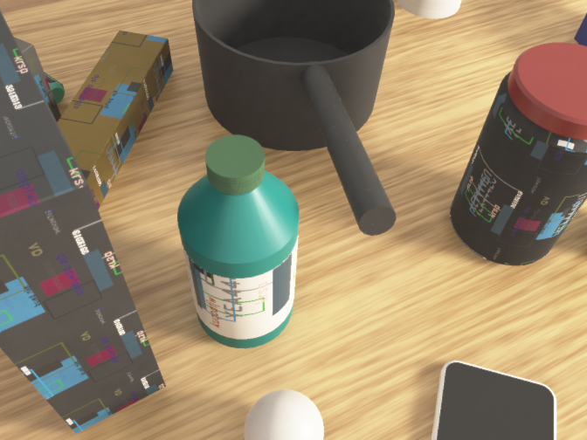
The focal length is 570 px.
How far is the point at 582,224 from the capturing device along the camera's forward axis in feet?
1.535

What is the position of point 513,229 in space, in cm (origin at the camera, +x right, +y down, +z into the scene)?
(15.6, 0.6, 40.1)

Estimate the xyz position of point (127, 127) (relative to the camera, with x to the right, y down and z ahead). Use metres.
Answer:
(-0.140, -0.078, 0.484)

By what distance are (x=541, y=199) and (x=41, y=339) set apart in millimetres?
306

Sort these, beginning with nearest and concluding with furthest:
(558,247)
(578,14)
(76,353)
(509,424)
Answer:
1. (76,353)
2. (509,424)
3. (558,247)
4. (578,14)

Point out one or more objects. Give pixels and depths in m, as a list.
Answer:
- bottle (240, 244): 0.304 m
- box (115, 106): 0.478 m
- pot (278, 86): 0.448 m
- jar (543, 150): 0.342 m

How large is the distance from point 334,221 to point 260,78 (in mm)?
127

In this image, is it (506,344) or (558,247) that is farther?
(558,247)

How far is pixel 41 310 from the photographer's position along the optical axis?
252 millimetres

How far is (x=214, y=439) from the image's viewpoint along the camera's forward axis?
356mm

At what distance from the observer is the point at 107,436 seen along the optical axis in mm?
355

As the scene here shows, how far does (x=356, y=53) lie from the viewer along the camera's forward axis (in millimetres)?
441

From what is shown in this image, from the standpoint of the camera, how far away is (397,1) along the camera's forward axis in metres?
0.657

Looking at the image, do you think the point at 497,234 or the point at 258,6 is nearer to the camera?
the point at 497,234

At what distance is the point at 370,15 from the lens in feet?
1.741

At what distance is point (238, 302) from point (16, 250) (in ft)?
0.481

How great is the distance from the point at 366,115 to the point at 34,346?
352 mm

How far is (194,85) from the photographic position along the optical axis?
555 mm
